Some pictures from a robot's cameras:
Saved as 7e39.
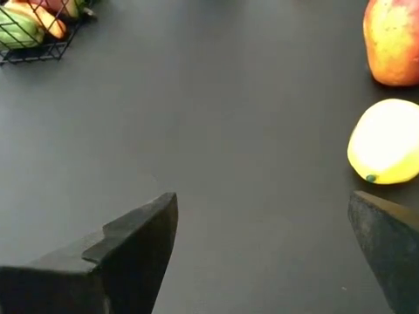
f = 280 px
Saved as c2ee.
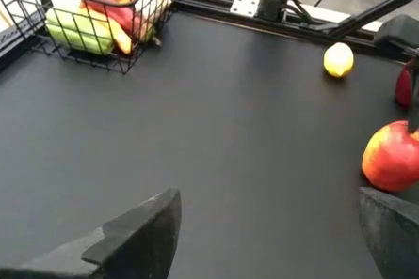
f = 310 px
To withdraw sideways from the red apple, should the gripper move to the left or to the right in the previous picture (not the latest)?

left

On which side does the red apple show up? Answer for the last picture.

right

